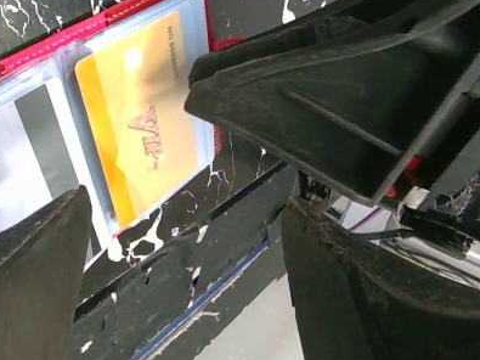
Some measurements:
Prompt: For alignment with the gripper, which side of the frame should the tan-orange credit card be shifted toward?
Response: right

Prompt: If the gripper travels 100 millimeters the way it's pointing, do its fingertips pass the point level with the tan-orange credit card? Return a boolean.
Response: True

